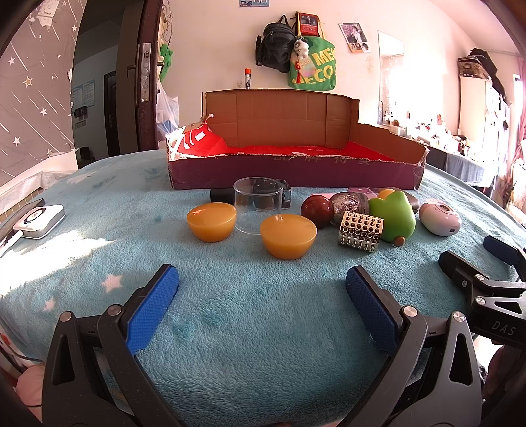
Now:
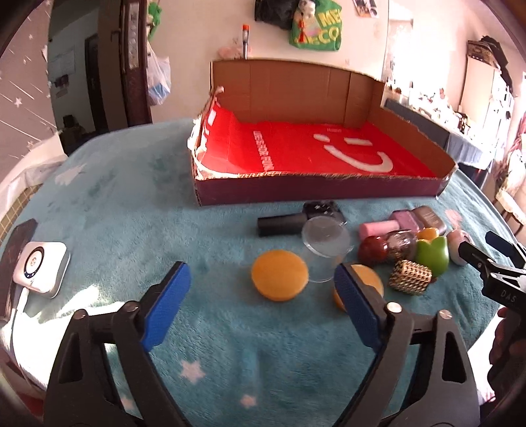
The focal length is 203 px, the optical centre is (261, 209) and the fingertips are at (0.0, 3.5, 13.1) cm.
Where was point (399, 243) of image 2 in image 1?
[346, 202]
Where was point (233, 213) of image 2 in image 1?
[197, 193]
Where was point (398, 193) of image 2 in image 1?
[365, 182]
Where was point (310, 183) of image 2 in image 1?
[262, 164]
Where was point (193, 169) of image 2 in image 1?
[167, 155]
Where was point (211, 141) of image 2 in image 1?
[193, 150]
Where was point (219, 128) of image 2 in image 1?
[205, 144]
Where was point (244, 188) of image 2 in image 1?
[207, 169]
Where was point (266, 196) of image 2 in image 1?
[227, 179]
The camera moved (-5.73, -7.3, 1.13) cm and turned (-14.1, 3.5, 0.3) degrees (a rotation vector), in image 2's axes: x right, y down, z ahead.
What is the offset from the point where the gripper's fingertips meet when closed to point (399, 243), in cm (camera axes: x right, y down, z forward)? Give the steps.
In image 1: (346, 202)
Lens distortion: too large to triangulate
Estimated depth ~ 13.9 cm
Right of the camera ~ 11.6 cm
Down from the camera ~ 2.8 cm
Offset = (right, down, depth) - fingertips = (11.6, 2.8, 13.9) - (0.0, 3.5, 13.1) = (11.6, -0.7, 0.8) cm
Between the fingers? no
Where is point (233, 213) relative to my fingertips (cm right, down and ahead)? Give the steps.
In image 1: (197, 193)
Lens distortion: small
Corrected for the turn = (197, 193) rotated by (14.1, -3.5, -0.3) degrees = (179, 140)
Shift in y = 140 - 213 = -73 px
Pixels from centre = 140 - 209 = -69 px
Depth = (focal length * move down - pixels from centre * move ahead) / shift = (203 * (-7.3) - (-69) * 1.13) / (-73) = (-1481.9 - (-77.97)) / (-73) = -1403.93 / (-73) = 19.2 cm
Right of the camera = (x - centre x) * depth / focal length = (233 - 261) * 19.2 / 203 = -2.6 cm
Down from the camera = (y - centre y) * depth / focal length = (213 - 209) * 19.2 / 203 = 0.4 cm
Offset = (right, down, depth) - fingertips = (-2.6, 0.4, 19.2) - (0.0, 3.5, 13.1) = (-2.6, -3.1, 6.1) cm
Between the fingers? no
